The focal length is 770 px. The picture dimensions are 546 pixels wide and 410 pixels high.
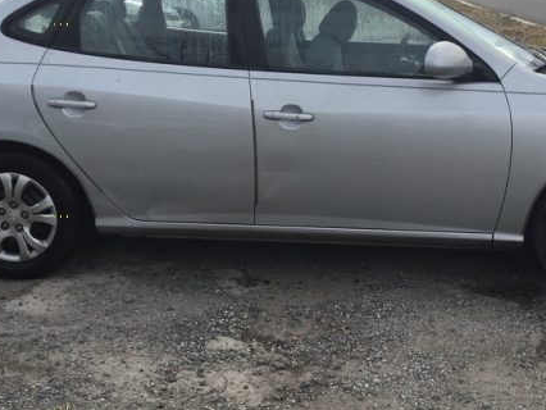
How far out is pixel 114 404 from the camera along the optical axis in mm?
3020

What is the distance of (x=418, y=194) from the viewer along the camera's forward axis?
369cm

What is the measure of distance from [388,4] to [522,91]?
2.56ft

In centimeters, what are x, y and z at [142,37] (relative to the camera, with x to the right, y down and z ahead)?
(-66, -85, 390)

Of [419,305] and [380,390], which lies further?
[419,305]

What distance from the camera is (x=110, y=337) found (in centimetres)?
352

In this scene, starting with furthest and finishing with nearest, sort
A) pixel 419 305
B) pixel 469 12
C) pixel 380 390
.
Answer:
1. pixel 469 12
2. pixel 419 305
3. pixel 380 390

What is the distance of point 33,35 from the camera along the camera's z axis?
3.97 metres

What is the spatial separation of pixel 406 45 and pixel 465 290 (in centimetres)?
127

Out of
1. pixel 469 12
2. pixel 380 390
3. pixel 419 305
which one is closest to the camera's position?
pixel 380 390

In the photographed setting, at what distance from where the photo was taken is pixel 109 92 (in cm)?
380

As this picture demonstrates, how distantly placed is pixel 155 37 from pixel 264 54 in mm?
570

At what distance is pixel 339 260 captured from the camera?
4.30m

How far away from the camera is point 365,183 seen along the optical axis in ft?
12.2

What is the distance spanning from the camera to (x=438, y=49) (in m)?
3.54

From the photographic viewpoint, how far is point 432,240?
12.4 feet

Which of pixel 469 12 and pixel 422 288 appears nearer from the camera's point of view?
pixel 422 288

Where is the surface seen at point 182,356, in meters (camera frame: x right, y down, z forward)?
(-0.38, 0.64, 3.35)

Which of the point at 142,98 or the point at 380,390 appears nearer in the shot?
the point at 380,390

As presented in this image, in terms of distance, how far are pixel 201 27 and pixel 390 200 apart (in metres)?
1.28

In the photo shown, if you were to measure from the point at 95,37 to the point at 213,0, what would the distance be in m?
0.63

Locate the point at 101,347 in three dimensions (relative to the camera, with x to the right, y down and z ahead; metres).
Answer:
(-0.74, 0.61, 3.44)

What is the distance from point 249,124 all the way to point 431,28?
100cm
